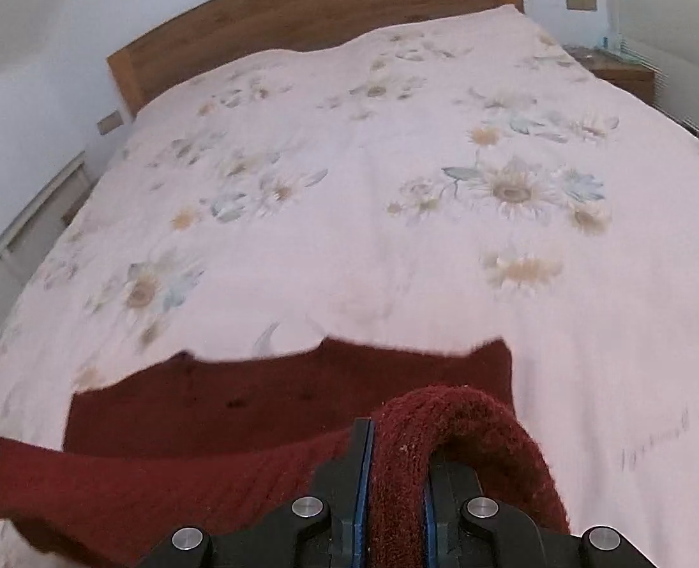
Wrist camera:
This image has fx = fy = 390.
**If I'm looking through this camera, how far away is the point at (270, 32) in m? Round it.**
1.4 metres

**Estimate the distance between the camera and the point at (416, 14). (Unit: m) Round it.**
1.3 metres

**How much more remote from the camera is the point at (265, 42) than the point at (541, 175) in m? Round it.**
0.9 metres

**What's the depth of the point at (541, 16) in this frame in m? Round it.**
1.3 metres

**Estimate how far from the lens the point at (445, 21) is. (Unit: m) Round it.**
1.2 metres

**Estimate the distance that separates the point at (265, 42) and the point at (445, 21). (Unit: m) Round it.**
0.7 metres

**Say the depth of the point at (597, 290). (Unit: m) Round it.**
0.3 metres

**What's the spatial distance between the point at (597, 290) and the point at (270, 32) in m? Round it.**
1.6 metres

